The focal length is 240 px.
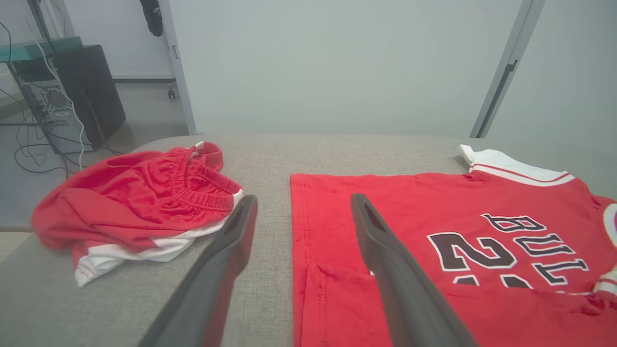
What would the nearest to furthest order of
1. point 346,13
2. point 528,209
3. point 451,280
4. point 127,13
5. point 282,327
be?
point 282,327 < point 451,280 < point 528,209 < point 346,13 < point 127,13

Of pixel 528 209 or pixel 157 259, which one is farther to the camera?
pixel 528 209

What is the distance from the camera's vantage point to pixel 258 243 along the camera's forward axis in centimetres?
24.5

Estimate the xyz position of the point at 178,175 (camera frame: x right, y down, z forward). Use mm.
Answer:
(-170, 11, 313)

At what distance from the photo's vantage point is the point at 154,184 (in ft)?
0.980

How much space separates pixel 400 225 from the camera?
0.259 meters

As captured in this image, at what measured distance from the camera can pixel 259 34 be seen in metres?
0.648

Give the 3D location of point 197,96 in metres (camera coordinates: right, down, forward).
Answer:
(-0.344, -0.223, 0.746)

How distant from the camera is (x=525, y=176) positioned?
1.144 feet

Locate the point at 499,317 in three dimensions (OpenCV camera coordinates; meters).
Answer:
(0.153, 0.120, 0.184)

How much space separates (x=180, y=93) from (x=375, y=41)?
0.599m

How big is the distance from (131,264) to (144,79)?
9.351 feet

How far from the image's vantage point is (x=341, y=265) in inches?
8.75

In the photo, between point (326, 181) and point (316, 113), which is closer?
point (326, 181)

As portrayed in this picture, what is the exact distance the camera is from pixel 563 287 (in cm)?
20.7

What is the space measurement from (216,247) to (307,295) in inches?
5.85

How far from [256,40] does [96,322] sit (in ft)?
2.208

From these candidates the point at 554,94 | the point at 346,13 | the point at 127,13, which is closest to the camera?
the point at 346,13

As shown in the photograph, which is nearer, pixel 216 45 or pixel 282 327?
pixel 282 327

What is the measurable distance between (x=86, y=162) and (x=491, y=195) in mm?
1629

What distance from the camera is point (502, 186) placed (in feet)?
1.066

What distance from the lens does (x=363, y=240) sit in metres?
0.085

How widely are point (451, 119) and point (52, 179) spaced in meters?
1.786
